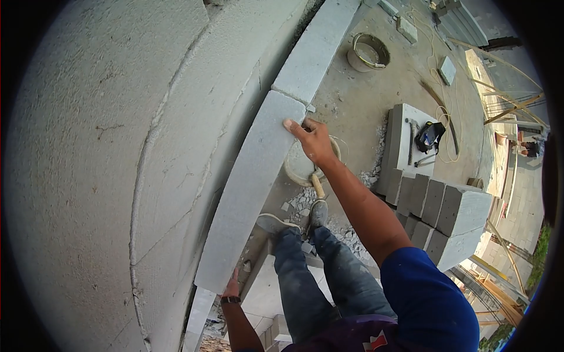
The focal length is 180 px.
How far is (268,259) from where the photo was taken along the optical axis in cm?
95.6

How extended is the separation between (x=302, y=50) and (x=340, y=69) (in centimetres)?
78.7

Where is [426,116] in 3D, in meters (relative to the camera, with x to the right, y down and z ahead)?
(0.962, -0.419, 0.866)

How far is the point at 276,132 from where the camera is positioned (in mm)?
394

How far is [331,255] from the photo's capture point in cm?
71.6

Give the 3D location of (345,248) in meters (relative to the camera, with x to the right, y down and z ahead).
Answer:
(0.269, 0.296, 0.699)

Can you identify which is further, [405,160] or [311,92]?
[405,160]

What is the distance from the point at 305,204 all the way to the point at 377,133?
0.68 metres

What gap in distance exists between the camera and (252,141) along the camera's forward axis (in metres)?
0.39

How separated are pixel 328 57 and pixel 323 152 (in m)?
0.25

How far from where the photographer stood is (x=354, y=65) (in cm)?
92.3

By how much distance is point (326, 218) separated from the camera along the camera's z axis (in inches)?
43.12

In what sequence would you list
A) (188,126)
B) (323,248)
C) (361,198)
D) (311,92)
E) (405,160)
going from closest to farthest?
(188,126) < (361,198) < (311,92) < (323,248) < (405,160)

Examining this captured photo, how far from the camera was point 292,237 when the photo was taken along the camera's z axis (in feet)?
3.27

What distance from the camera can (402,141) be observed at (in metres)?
0.88

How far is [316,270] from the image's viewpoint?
99.1 cm

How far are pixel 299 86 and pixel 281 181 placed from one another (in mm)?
712

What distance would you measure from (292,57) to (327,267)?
0.79 metres

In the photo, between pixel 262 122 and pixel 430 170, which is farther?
pixel 430 170

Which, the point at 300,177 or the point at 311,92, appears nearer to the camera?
the point at 311,92

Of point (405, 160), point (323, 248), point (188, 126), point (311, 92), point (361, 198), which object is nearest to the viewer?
point (188, 126)

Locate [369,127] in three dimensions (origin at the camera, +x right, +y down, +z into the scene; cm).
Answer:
(56.4, -33.8, 104.4)

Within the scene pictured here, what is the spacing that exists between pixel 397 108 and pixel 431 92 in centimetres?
67.9
